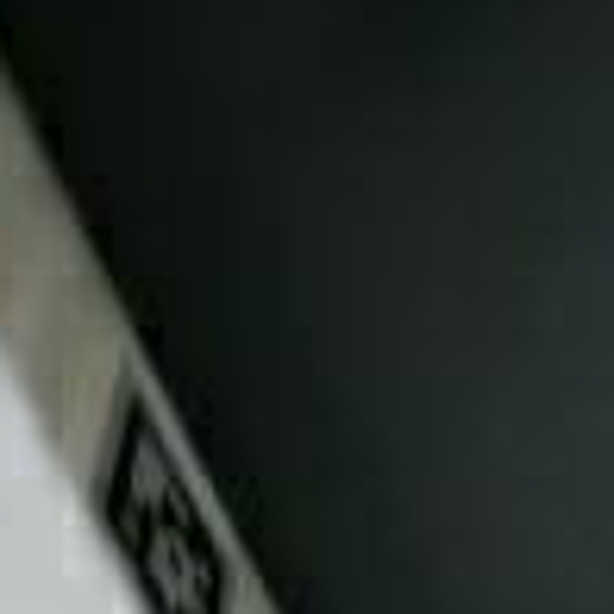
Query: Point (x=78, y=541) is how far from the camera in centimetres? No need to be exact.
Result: Approximately 12 centimeters.
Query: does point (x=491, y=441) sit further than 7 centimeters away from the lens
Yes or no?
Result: Yes.
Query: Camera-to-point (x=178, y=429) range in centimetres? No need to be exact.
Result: Approximately 15 centimeters.
